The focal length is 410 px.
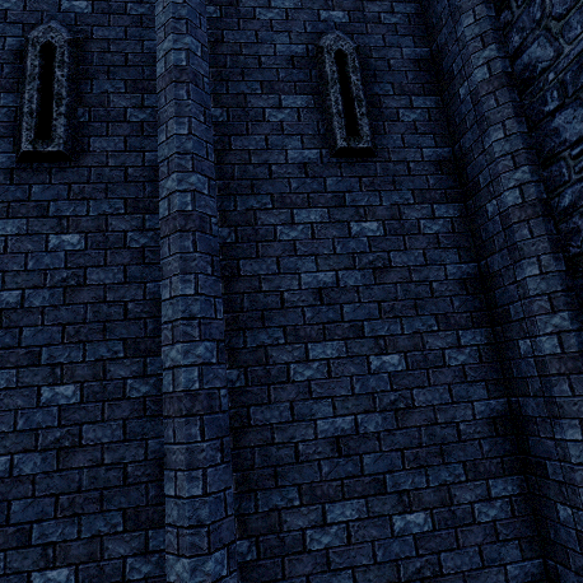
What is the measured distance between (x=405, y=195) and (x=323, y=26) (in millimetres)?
2531

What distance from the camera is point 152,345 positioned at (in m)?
4.00

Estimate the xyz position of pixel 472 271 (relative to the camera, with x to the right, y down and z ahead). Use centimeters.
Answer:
(207, -23, 463)

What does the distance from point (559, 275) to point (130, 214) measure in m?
4.29

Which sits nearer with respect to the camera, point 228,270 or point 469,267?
point 228,270

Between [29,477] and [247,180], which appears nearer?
[29,477]

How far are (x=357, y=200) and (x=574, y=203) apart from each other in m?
2.09

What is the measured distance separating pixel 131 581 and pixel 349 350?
110 inches

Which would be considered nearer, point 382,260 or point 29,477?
point 29,477

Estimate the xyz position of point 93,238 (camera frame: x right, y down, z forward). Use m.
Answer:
(-2.03, -0.55, 4.18)

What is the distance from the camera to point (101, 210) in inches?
168

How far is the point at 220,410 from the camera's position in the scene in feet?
10.7

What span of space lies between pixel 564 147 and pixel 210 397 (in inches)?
155

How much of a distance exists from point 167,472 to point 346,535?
6.01ft

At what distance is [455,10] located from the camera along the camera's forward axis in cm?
480

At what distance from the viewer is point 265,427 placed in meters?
3.95

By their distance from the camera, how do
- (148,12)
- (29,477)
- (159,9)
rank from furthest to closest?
(148,12)
(159,9)
(29,477)

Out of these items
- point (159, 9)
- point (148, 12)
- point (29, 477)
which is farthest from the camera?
point (148, 12)

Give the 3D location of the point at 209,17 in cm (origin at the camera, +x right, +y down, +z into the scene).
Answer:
(-102, -343, 502)

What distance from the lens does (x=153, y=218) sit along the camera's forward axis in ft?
14.1

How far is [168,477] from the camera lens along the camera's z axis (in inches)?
122

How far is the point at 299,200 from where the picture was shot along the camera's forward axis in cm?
457

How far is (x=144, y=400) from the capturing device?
152 inches
